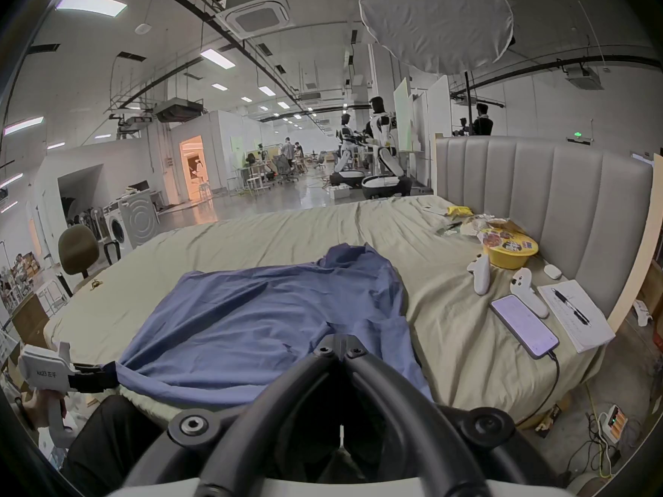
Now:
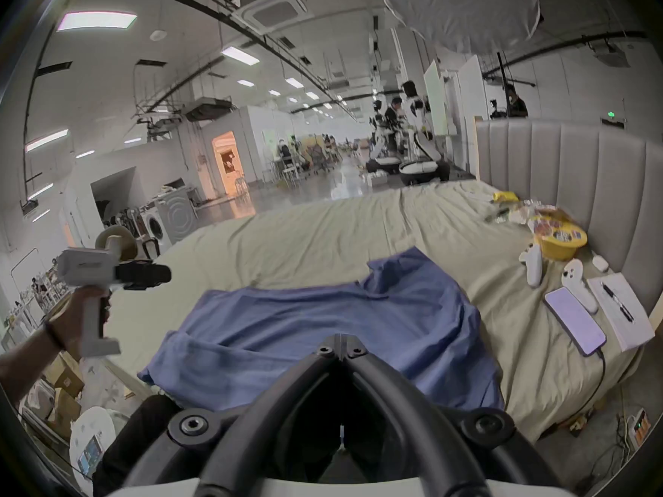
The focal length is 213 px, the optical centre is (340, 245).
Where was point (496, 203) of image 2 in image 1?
[450, 216]
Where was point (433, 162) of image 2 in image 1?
[396, 177]
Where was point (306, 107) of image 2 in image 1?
[276, 116]
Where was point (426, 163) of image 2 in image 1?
[389, 178]
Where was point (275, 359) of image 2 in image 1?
[225, 360]
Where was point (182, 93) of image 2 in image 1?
[156, 91]
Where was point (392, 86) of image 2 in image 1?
[363, 101]
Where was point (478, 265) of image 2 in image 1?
[425, 274]
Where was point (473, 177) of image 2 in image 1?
[432, 192]
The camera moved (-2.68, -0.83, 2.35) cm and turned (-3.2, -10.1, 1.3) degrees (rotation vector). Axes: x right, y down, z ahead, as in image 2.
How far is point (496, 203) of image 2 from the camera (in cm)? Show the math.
Match in image 1: (450, 216)
Lens distortion: too large to triangulate
Estimated depth ≈ 69.5 cm
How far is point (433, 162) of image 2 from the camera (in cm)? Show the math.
Match in image 1: (396, 177)
Lens distortion: too large to triangulate
Estimated depth ≈ 265.2 cm
